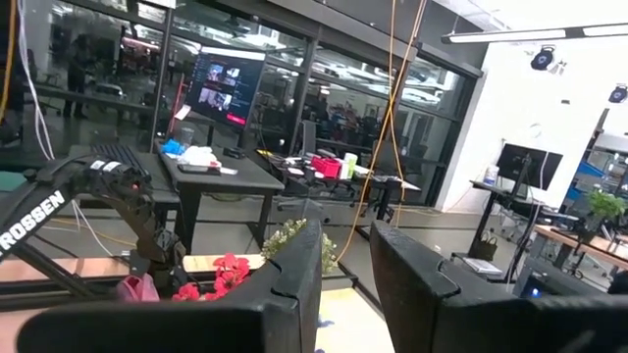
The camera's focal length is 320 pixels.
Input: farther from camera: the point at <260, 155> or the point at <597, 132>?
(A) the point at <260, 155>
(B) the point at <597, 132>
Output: B
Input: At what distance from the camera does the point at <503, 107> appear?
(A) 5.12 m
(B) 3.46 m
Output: A
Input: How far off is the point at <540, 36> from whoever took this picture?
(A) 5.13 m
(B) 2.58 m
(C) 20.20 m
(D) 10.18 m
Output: B
